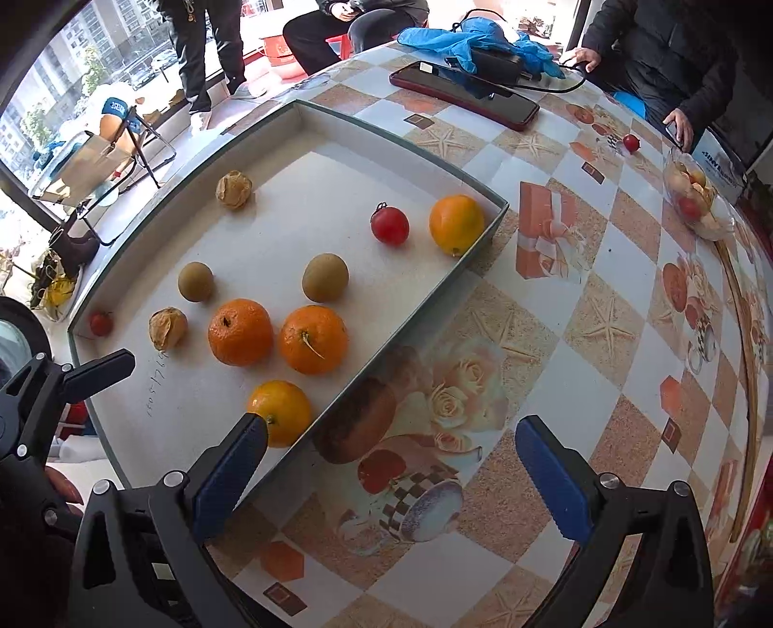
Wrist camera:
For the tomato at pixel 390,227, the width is 0.025 metres.
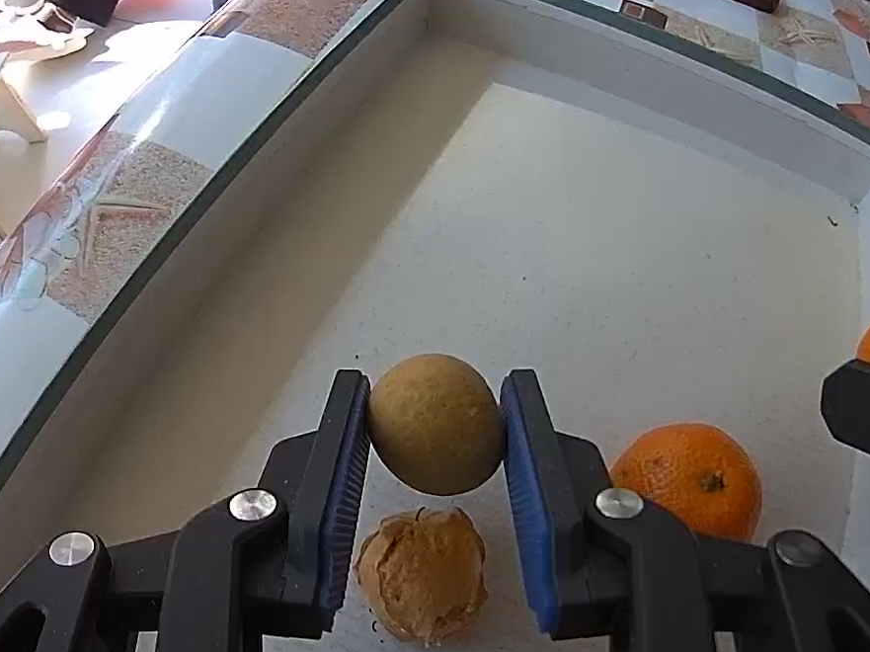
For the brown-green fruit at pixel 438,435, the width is 0.024 metres.
